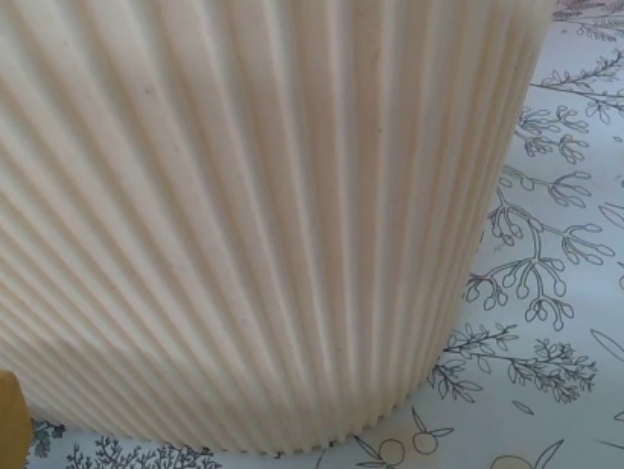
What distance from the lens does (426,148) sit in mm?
76

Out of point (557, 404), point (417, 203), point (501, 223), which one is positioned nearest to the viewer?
point (417, 203)

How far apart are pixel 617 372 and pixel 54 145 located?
15.8 centimetres

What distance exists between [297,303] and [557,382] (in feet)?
0.338

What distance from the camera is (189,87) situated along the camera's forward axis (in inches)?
2.40

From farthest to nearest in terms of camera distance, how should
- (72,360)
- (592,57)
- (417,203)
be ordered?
1. (592,57)
2. (72,360)
3. (417,203)

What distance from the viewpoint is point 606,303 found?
0.179 metres

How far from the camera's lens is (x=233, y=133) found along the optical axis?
0.066m

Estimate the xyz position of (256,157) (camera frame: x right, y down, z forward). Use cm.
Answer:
(-0.6, -0.9, 6.9)

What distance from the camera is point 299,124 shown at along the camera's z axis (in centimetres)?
6.6

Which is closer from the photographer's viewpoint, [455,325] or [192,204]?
[192,204]

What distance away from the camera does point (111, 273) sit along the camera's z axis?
0.092 m

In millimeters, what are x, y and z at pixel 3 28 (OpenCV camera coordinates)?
(-30, -20, 57)

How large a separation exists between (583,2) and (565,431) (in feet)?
0.663

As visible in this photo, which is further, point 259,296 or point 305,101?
point 259,296

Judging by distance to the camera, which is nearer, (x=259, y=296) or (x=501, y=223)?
(x=259, y=296)

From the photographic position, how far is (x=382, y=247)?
9.0cm

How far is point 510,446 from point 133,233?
121 mm

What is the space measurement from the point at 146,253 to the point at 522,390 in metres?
0.121

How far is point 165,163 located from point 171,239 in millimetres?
16

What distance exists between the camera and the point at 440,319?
13.8 cm

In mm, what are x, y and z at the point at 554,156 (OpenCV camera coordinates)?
(88, -29, 214)

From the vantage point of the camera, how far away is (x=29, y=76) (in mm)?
61
